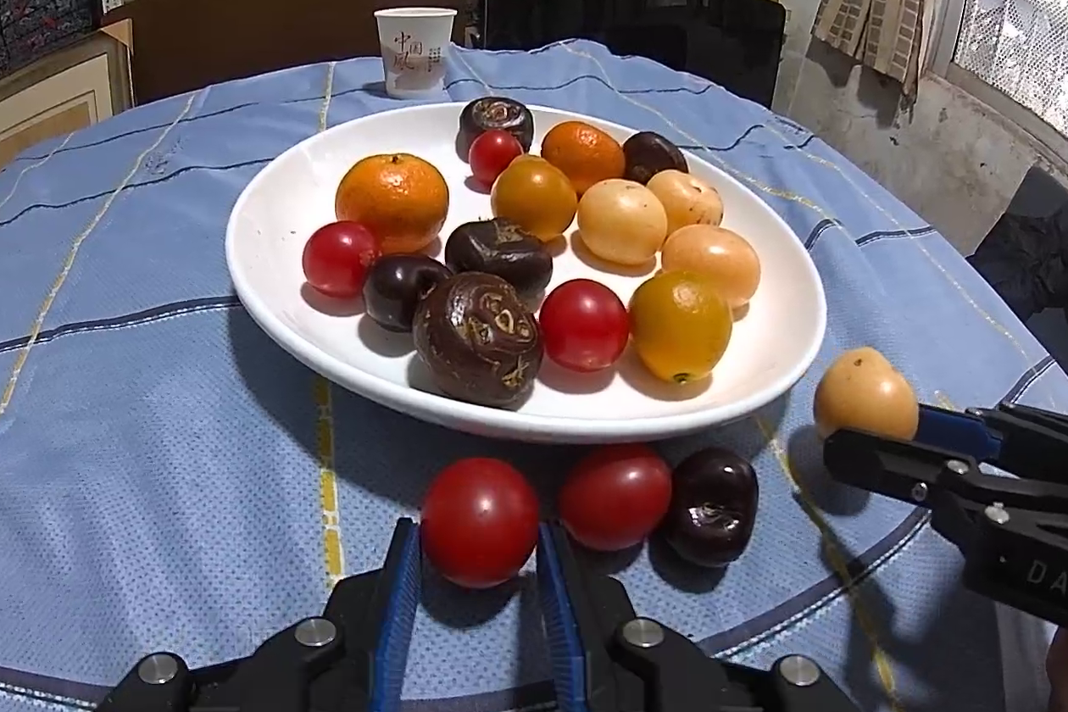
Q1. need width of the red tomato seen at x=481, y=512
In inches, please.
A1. 1.1 in

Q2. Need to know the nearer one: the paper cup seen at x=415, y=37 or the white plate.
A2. the white plate

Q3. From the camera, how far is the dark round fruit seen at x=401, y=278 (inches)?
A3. 6.4 in

